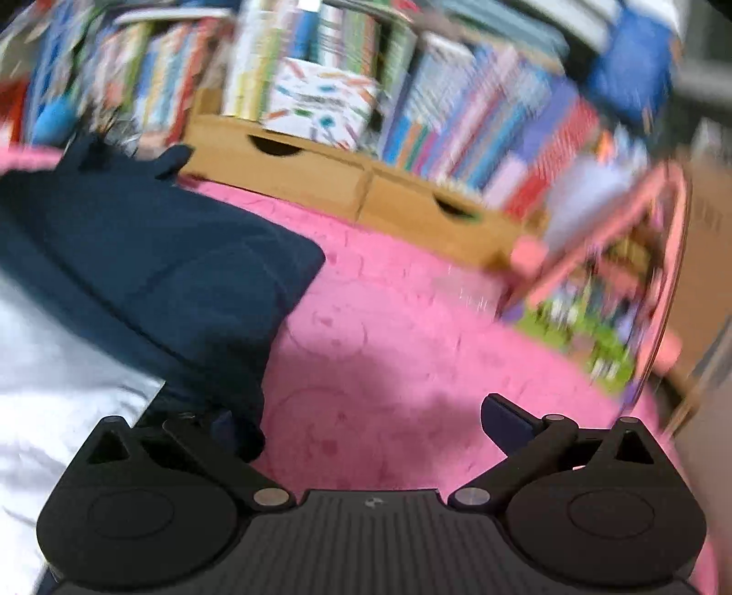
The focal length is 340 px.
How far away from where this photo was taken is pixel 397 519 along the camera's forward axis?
5.2 centimetres

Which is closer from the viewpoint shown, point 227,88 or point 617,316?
point 617,316

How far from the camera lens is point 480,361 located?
0.255 m

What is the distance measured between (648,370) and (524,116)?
0.341 m

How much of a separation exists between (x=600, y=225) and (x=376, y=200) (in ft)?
0.807

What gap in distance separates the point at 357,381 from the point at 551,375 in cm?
18.6

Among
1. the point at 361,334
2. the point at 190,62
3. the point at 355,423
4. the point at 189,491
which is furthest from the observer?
the point at 190,62

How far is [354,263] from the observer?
1.031ft

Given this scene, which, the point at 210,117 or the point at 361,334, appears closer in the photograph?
the point at 361,334

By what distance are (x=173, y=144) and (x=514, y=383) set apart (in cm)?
46.4

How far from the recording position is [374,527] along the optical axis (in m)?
0.050

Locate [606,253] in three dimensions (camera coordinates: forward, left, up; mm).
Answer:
(256, -211, 58)

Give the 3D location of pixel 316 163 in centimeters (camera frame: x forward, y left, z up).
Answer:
(36.2, 6.6, 17.7)

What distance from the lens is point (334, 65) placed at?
35.8 cm

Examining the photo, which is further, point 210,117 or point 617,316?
point 210,117

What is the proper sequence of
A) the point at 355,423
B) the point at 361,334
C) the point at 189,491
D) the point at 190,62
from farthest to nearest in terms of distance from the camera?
the point at 190,62, the point at 361,334, the point at 355,423, the point at 189,491

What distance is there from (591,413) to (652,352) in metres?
0.084

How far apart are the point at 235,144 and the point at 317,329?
278 millimetres

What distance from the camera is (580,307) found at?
28.0 centimetres

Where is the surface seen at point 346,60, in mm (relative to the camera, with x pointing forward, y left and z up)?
(355, 36, 335)

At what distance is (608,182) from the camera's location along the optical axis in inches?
12.51

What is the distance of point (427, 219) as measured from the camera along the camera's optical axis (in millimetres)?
394

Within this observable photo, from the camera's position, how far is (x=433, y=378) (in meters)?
0.220
